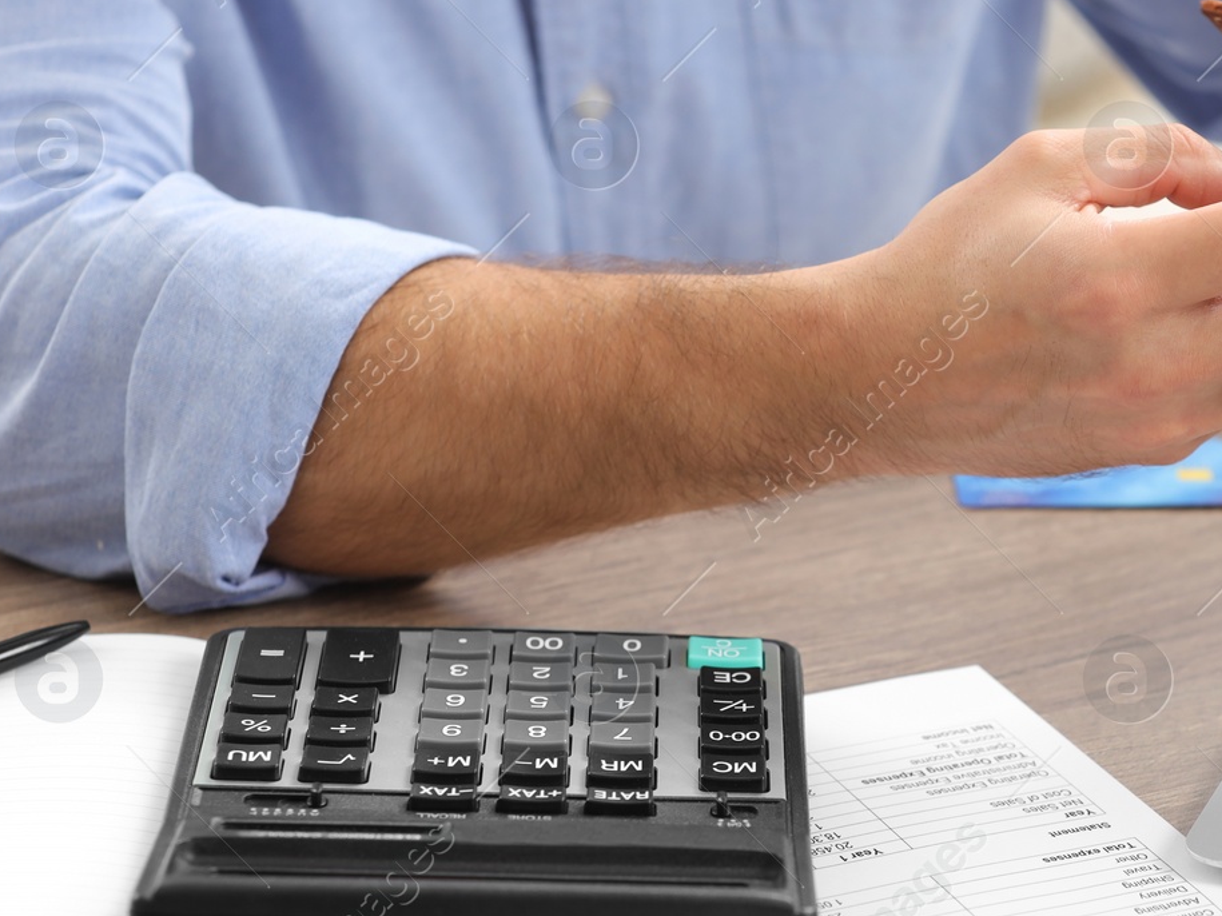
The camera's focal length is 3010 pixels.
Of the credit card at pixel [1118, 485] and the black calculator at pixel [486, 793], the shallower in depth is the black calculator.
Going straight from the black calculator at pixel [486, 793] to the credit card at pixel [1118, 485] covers 282mm.
